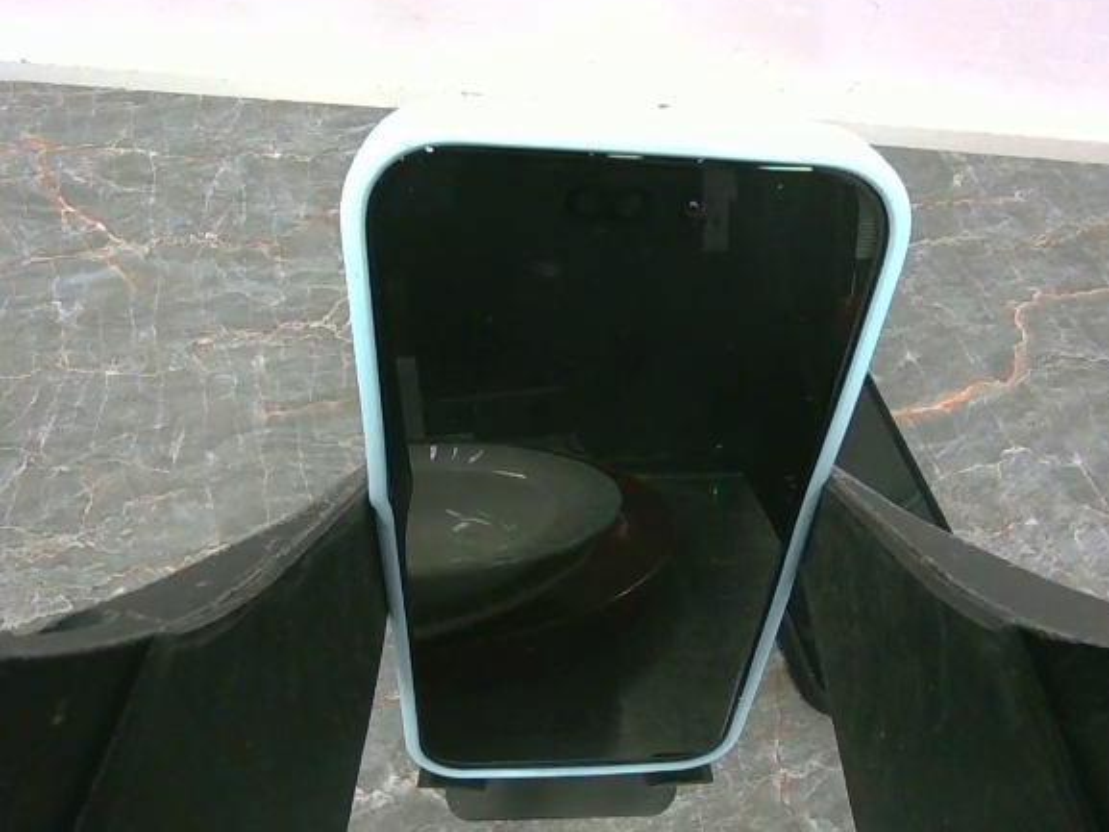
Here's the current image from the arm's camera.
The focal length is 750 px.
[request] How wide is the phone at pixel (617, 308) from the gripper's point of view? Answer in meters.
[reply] 0.074 m
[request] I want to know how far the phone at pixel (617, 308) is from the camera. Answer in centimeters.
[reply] 10.5 cm
